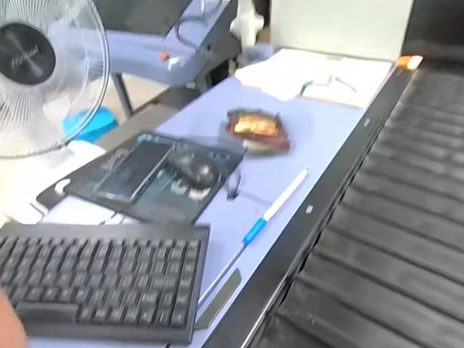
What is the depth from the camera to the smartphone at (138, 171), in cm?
53.4
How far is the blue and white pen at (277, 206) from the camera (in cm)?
45.5
